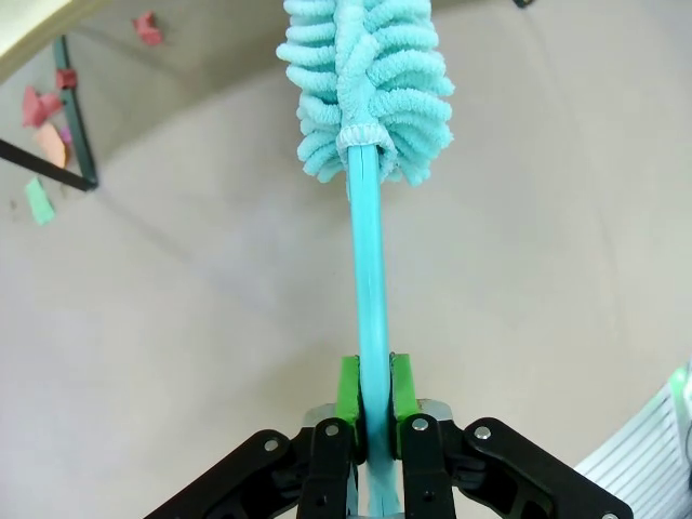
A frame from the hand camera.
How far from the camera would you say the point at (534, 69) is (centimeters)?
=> 28.5
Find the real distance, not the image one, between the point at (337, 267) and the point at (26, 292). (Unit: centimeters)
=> 25.4
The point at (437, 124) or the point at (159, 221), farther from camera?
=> point at (159, 221)
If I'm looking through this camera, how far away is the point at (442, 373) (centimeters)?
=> 26.9
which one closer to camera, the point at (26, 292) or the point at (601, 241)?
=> point at (26, 292)
